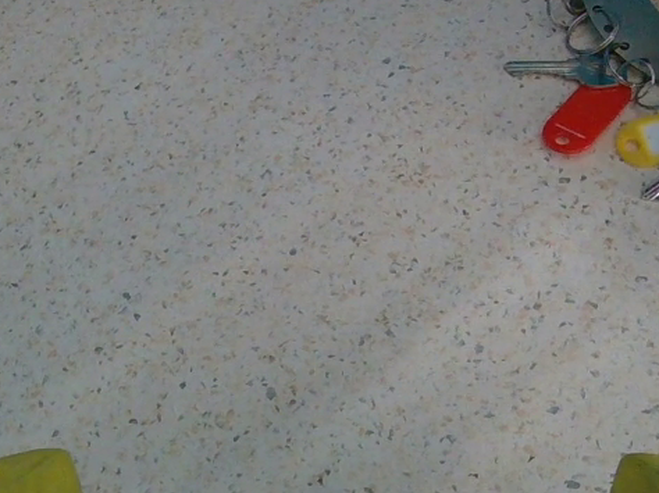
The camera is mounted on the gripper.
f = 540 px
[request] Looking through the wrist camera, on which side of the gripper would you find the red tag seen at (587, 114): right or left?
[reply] right
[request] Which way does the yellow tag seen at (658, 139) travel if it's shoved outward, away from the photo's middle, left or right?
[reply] right
